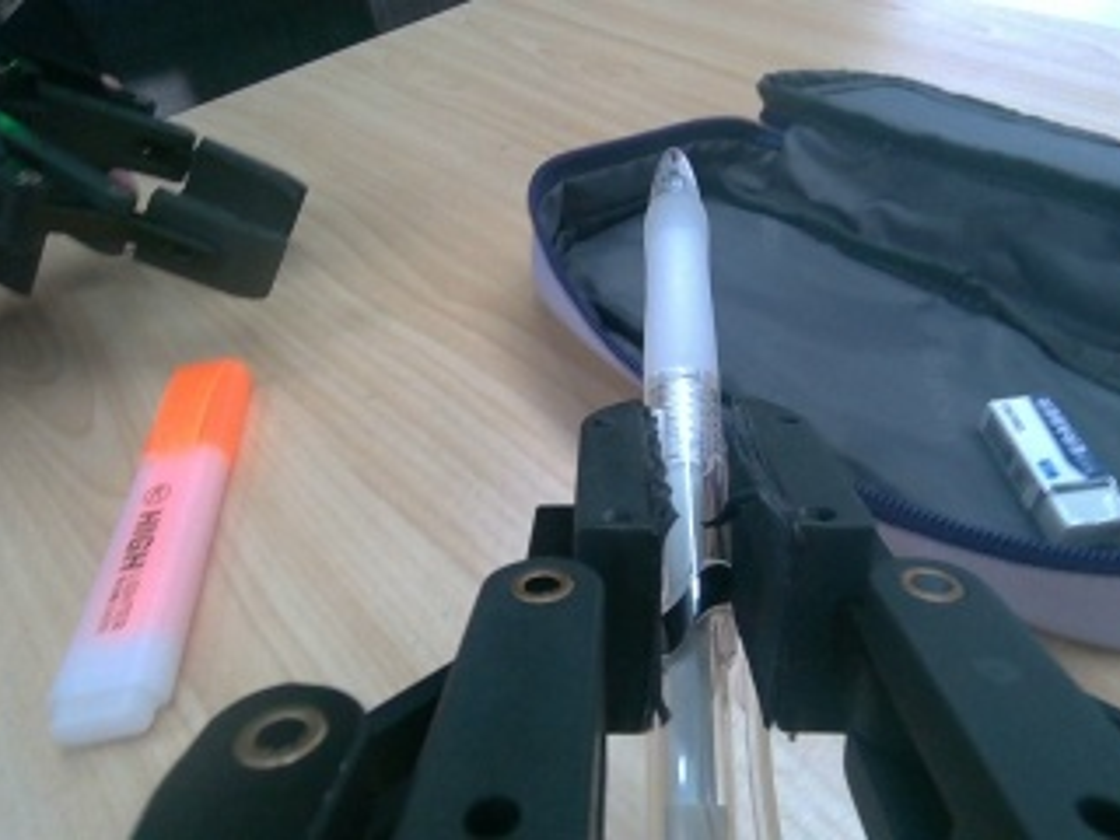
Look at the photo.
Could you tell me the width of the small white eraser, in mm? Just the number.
21
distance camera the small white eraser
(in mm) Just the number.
189
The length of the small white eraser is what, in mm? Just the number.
43
